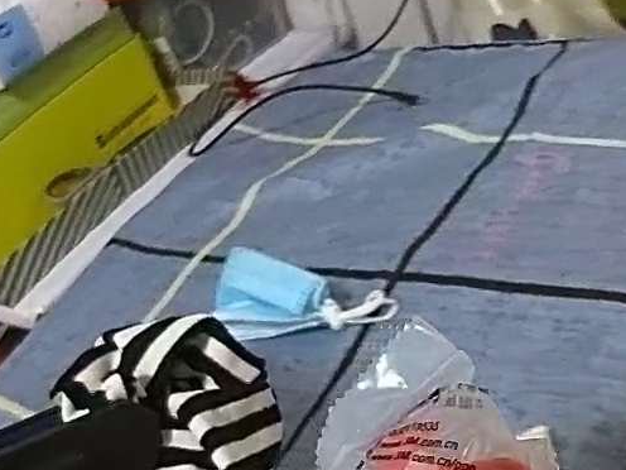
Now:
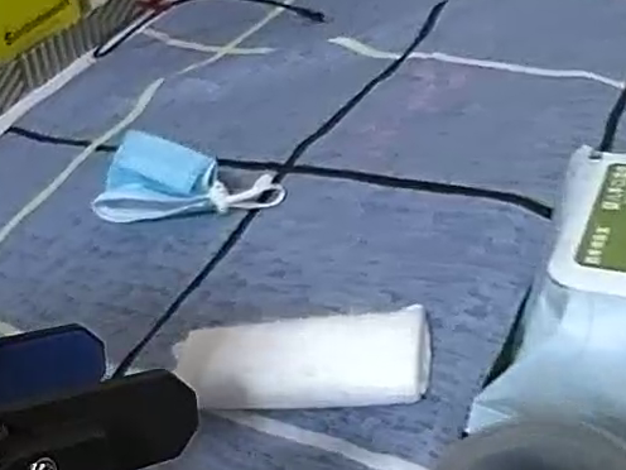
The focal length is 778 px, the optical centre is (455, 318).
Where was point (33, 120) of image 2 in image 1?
[135, 230]
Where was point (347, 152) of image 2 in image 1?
[458, 254]
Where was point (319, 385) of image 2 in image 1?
out of view
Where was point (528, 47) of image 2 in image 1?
out of view
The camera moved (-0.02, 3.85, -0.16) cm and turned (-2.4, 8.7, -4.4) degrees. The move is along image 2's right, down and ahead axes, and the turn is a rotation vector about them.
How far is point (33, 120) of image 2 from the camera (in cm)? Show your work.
Match in image 1: (135, 230)
Lens distortion: too large to triangulate
Depth ~ 52.2 cm
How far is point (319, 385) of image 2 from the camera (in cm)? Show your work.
Match in image 1: out of view, so can't triangulate
Depth ~ 29.8 cm
